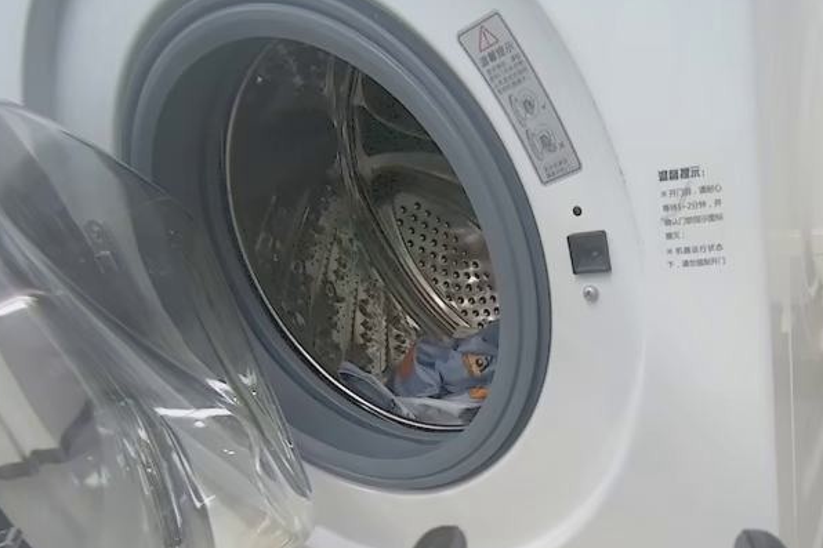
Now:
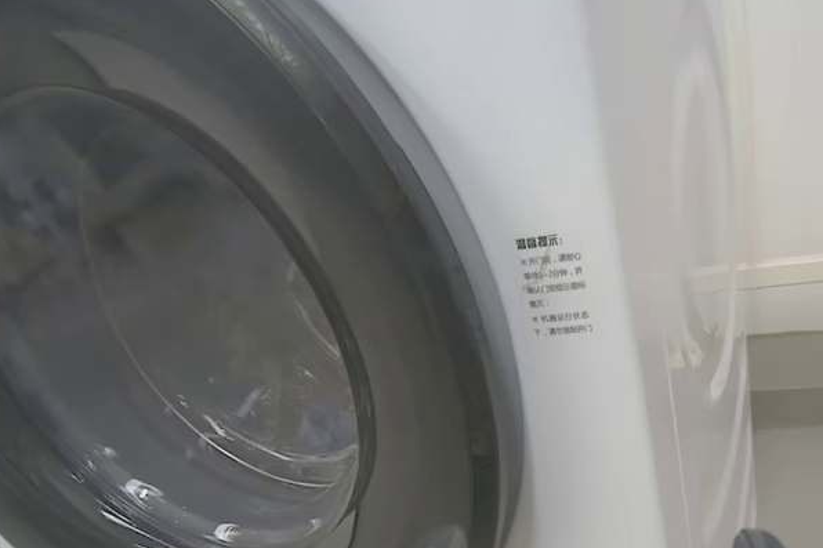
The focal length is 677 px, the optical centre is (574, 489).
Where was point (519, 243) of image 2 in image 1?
[662, 175]
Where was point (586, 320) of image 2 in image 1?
[719, 253]
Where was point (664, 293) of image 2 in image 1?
[789, 233]
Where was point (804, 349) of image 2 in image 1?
out of view
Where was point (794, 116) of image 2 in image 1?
out of view
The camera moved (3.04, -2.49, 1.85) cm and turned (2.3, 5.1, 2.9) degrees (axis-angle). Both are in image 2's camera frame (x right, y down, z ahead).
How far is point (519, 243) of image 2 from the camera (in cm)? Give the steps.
Same point in image 1: (662, 175)
Lens distortion: small
With the camera's turn undone = (662, 175) rotated by (-2.3, -5.1, -2.9) degrees = (585, 207)
Parallax in x = 585 - 519 = 66 px
Pixels from centre = 585 - 574 = 11 px
Depth = (focal length × move right - pixels from centre × move ahead) / parallax = (677 × 3.04 - 11 × 1.85) / 66 = (2058.08 - 20.35) / 66 = 2037.73 / 66 = 30.9 cm
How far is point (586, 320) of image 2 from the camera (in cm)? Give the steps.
Same point in image 1: (719, 253)
Lens distortion: small
With the camera's turn undone = (719, 253) rotated by (-2.3, -5.1, -2.9) degrees = (644, 281)
Parallax in x = 644 - 586 = 58 px
Pixels from centre = 644 - 574 = 70 px
Depth = (focal length × move right - pixels from centre × move ahead) / parallax = (677 × 3.04 - 70 × 1.85) / 58 = (2058.08 - 129.5) / 58 = 1928.58 / 58 = 33.3 cm
